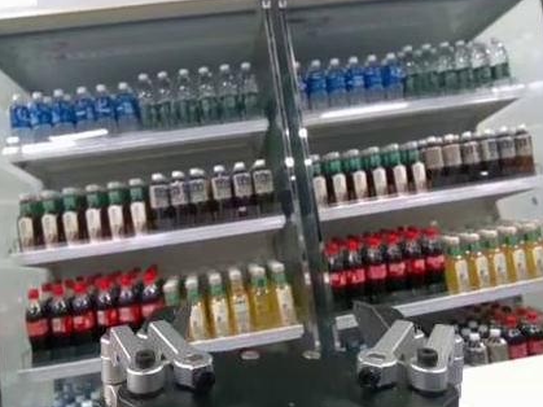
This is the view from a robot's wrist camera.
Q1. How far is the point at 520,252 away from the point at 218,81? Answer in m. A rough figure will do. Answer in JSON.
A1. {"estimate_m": 1.2}

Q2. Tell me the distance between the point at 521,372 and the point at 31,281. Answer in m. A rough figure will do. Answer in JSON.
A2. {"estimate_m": 1.5}

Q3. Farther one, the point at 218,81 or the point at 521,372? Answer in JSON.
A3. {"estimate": "point at 218,81"}

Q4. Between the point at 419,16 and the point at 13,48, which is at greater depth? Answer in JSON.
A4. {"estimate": "point at 419,16"}

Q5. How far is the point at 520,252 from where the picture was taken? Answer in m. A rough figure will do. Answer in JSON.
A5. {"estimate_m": 1.5}

